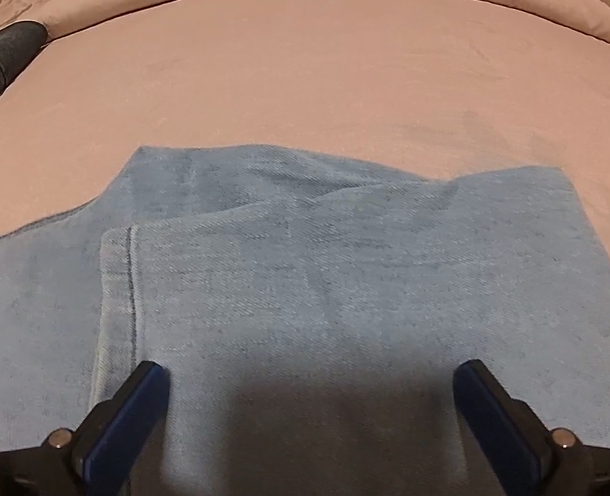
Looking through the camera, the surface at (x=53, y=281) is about 13.3 centimeters away.
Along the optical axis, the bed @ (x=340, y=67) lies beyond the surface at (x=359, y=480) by 15.0 centimeters.
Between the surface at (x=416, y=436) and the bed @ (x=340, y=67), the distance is 24.5 centimeters.
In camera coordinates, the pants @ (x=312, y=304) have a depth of 11.5 centimeters.
